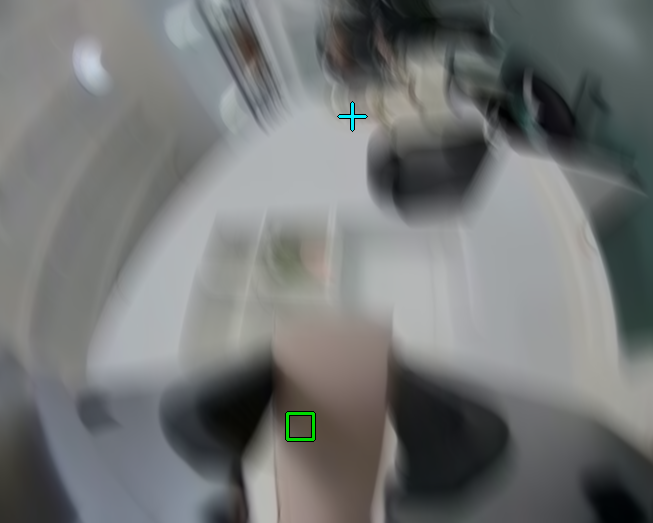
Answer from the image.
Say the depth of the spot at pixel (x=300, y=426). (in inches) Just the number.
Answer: 3.5
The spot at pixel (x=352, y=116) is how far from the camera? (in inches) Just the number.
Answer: 60.0
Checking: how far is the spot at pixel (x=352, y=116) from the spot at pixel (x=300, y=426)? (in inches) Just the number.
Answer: 78.2
